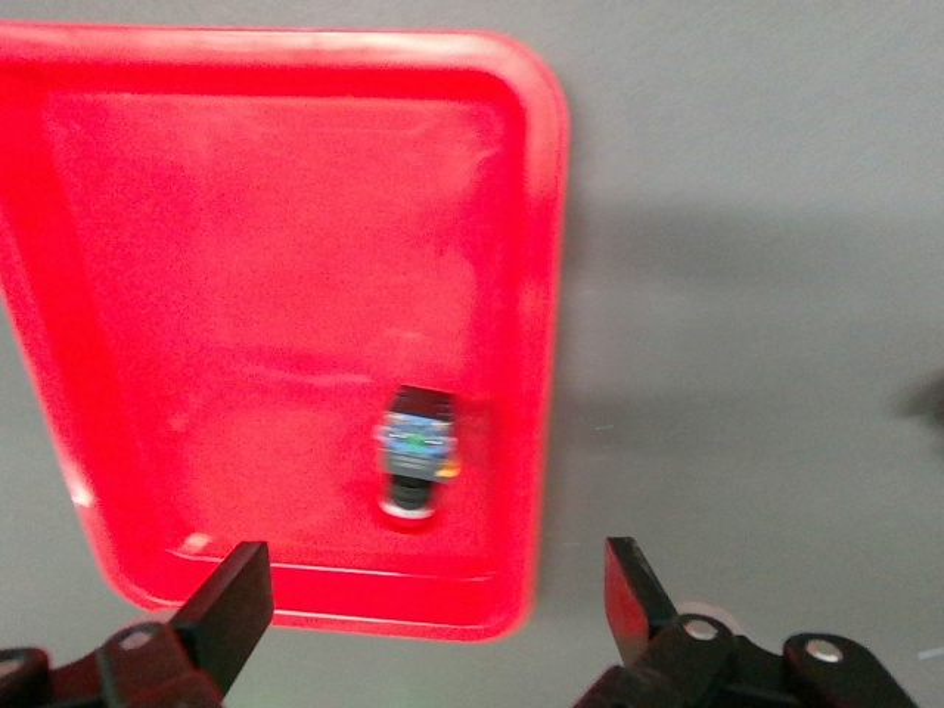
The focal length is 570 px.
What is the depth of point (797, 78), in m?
0.238
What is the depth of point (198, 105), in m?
0.257
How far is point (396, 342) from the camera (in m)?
0.303
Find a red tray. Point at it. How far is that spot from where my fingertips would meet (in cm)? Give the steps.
Where the fingertips would meet: pixel (440, 576), depth ≈ 16.4 cm
Red tray: pixel (539, 294), depth ≈ 26.1 cm
Ahead = object depth - fingertip depth = 26.1 - 16.4 = 9.7 cm
Right of the fingertips ≈ 3.9 cm
Down from the fingertips ≈ -9.2 cm
Straight-line distance = sqrt(ahead^2 + right^2 + down^2) = sqrt(9.7^2 + 3.9^2 + (-9.2)^2) = 13.9 cm
